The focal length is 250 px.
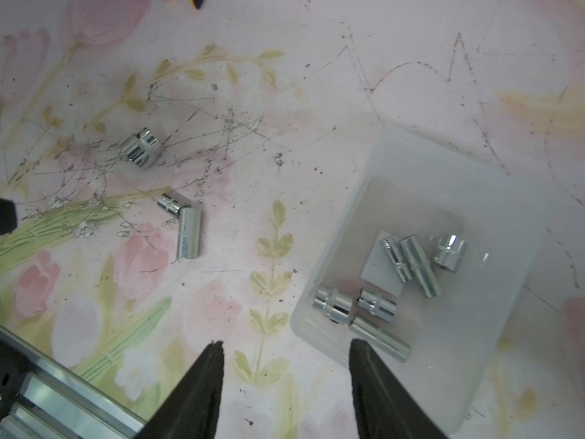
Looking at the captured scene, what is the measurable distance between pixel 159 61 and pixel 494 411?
1.495 feet

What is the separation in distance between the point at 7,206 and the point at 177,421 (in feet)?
0.488

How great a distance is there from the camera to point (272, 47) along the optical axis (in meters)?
0.267

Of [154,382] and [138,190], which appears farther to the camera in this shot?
[138,190]

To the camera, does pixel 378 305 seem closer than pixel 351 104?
Yes

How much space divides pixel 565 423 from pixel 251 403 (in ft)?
0.812

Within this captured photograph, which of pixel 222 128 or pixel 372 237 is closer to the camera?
pixel 372 237

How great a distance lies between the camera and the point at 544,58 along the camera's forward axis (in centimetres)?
23.3

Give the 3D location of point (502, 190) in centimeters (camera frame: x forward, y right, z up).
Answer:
(22.3, 18.5, 2.4)

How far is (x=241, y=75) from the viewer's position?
0.877 feet

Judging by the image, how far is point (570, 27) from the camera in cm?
23.3

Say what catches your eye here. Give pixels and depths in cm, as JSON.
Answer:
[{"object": "storage box", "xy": [468, 182], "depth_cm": 22.7}, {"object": "desktop", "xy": [316, 94], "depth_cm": 25.4}, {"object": "larger socket", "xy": [142, 147], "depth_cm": 23.9}]

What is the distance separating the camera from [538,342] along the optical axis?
0.677 feet

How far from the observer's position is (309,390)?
0.724 feet

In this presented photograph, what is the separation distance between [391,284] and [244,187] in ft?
0.538

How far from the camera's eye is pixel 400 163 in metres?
0.236

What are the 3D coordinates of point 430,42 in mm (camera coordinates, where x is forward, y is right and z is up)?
(247, 137, 165)

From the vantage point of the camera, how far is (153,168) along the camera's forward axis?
26.6 cm
